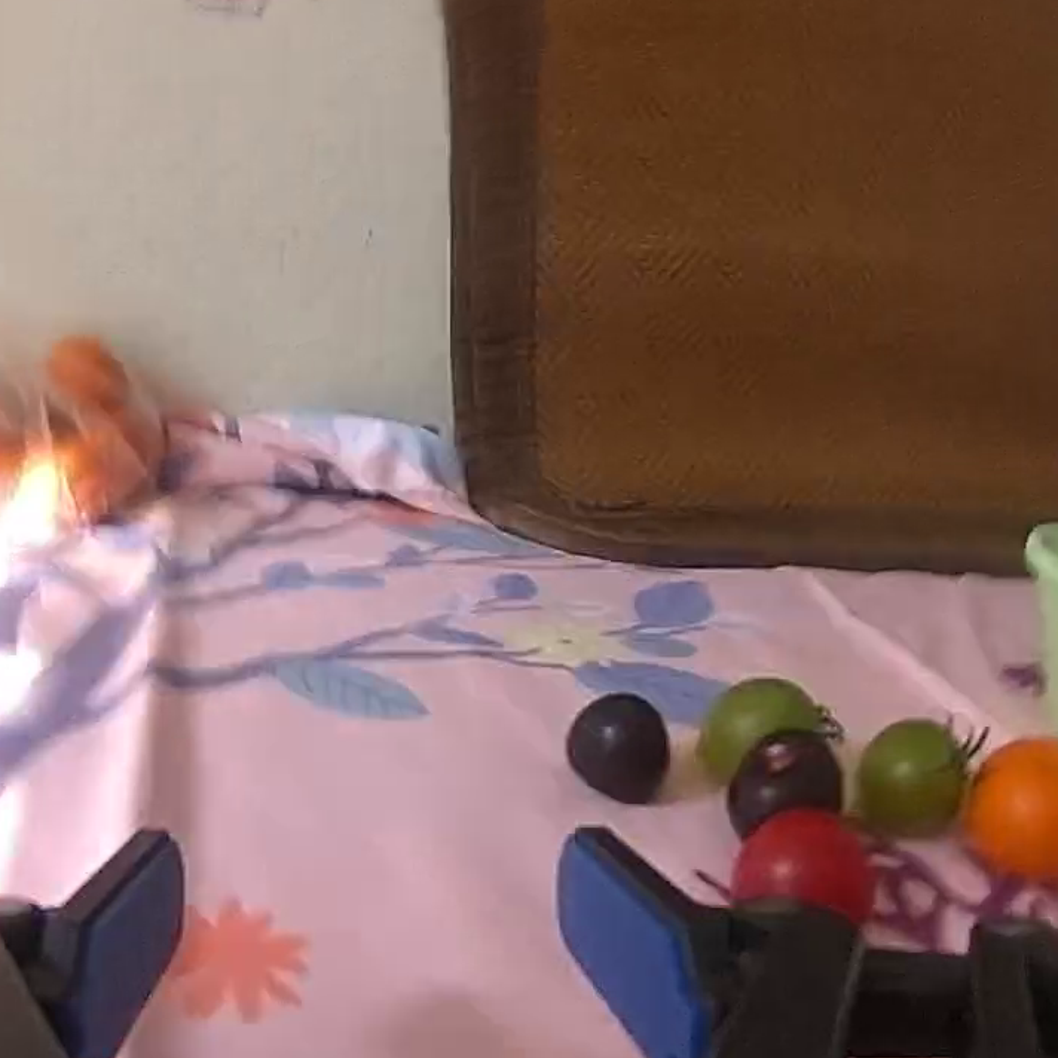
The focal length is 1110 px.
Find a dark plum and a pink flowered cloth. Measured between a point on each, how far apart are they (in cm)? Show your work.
Dark plum: pixel (618, 745), depth ≈ 24.5 cm
Pink flowered cloth: pixel (333, 794), depth ≈ 24.2 cm
Offset across the image ≈ 6.5 cm
Depth offset = 24.5 − 24.2 = 0.3 cm
Distance = √(offset across the image² + depth offset²) = √(6.5² + 0.3²) = 6.5 cm
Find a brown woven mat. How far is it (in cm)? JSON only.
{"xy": [801, 199], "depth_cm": 44.6}
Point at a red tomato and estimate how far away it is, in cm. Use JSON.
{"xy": [804, 868], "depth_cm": 19.5}
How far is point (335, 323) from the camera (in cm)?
46.6
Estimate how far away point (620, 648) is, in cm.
32.6
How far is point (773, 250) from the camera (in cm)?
45.4
